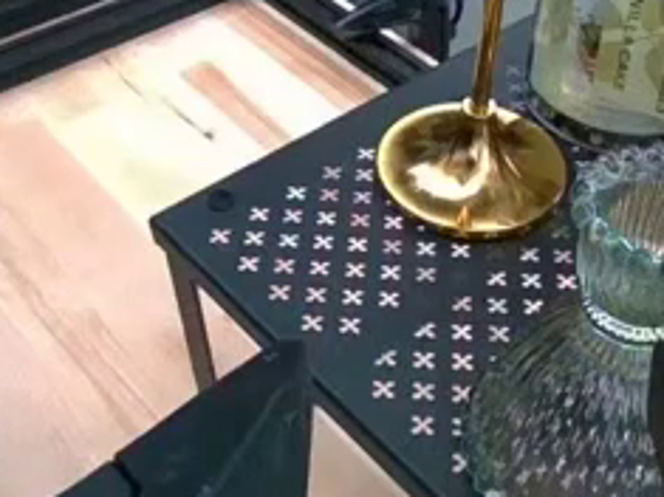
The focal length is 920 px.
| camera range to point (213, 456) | 7.5 centimetres |
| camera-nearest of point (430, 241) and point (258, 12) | point (430, 241) |
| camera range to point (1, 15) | 62.6 centimetres |
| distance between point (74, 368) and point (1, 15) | 29.6 centimetres |
